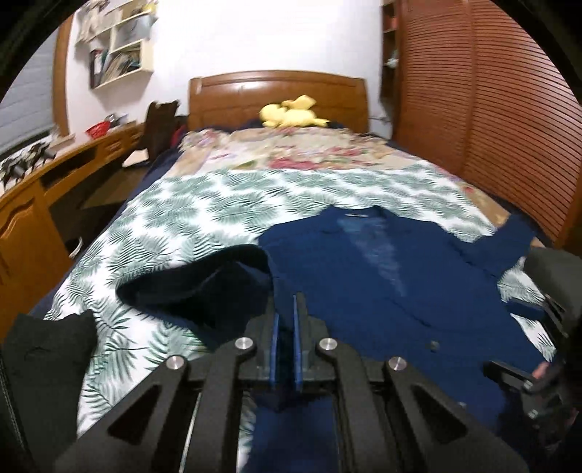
Give me the depth of the spot at pixel column 180, row 385. Round it.
6 cm
Pick the farther one: the spot at pixel column 122, row 219 or the spot at pixel column 130, row 331.
the spot at pixel column 122, row 219
What's the distance from my viewpoint to the spot at pixel column 138, row 84? Round it.
121 cm
From this vantage point, how far off is the spot at pixel column 370, row 230? Round it.
47 cm
Tell me the distance from the camera to the spot at pixel column 220, row 191. Round it.
64 cm
